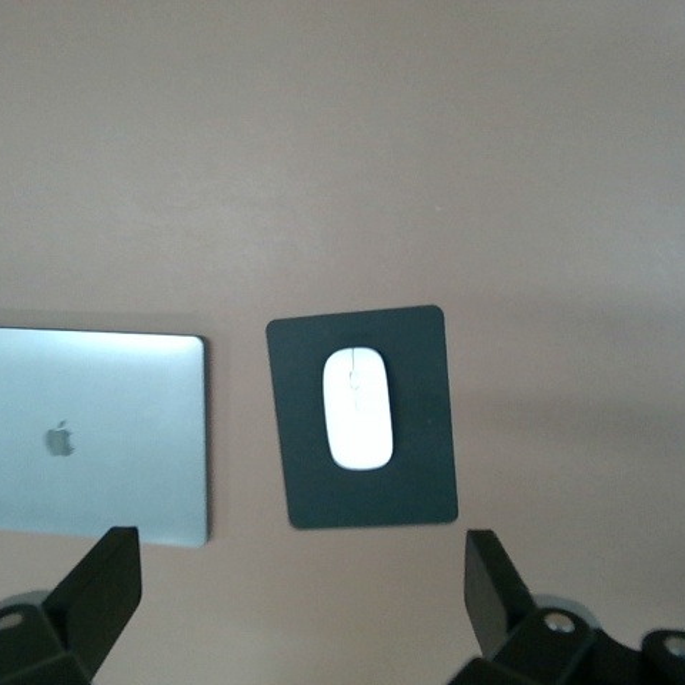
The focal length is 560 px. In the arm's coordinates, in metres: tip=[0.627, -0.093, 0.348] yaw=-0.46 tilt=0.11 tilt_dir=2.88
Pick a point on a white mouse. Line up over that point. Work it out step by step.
White mouse: pixel (356, 391)
Where the gripper would land: (367, 377)
Offset right in the image: about -0.009 m
Offset up in the image: about -0.012 m
Image right, in the arm's axes = (cos(yaw), sin(yaw)) = (cos(-0.46), sin(-0.46)) = (0.896, -0.444)
Image up, in the arm's axes = (-sin(yaw), cos(yaw)) = (0.444, 0.896)
Move = offset right * image right + offset up * image up = -0.009 * (0.896, -0.444) + (-0.012) * (0.444, 0.896) = (-0.013, -0.007) m
Target = tip + move = (0.627, -0.093) + (-0.013, -0.007) = (0.614, -0.100) m
Length of the move = sqrt((-0.013)^2 + (-0.007)^2) = 0.015 m
Lined up before the move (within 0.02 m)? 0.015 < 0.02, so yes
